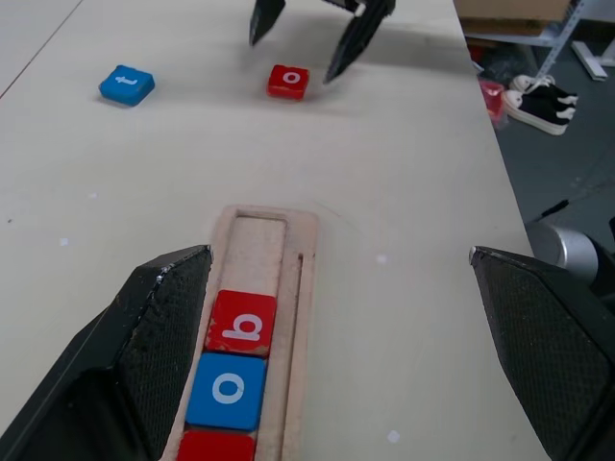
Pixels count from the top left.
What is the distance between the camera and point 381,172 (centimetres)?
About 27cm

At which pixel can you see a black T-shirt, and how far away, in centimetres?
No black T-shirt in this image

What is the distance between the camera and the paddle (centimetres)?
Paddle not visible

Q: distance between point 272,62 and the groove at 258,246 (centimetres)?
About 19cm

